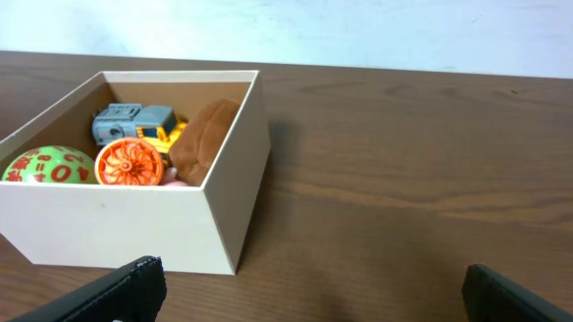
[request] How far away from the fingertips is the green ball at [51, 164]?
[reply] 24.8 centimeters, roughly.
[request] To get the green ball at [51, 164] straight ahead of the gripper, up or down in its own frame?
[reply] The gripper should go down.
